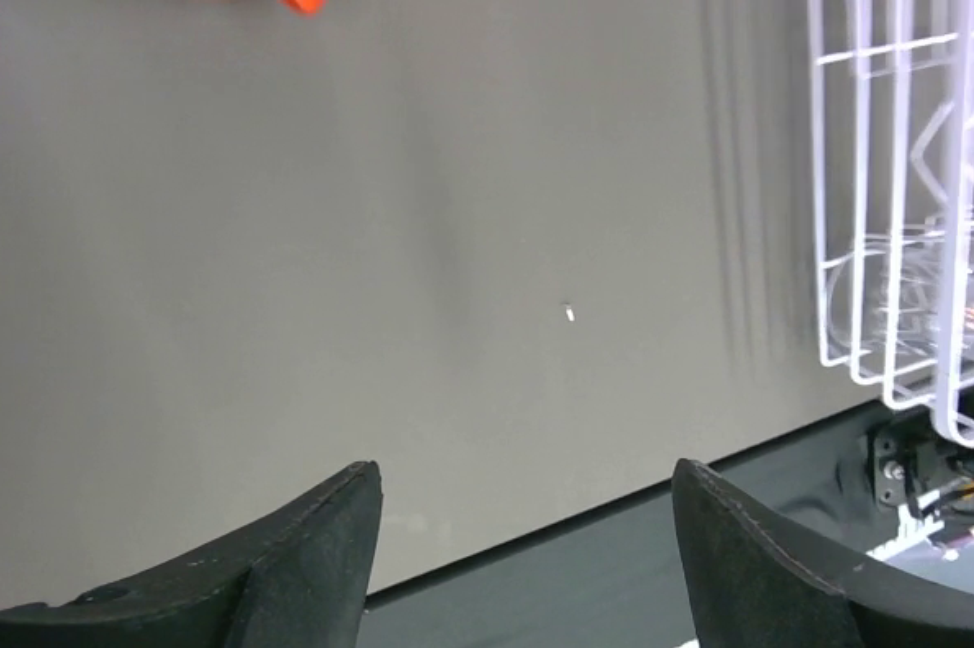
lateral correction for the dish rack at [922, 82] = 24 cm right
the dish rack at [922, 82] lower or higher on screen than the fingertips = higher
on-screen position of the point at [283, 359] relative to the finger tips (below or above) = above
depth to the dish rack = 38 cm
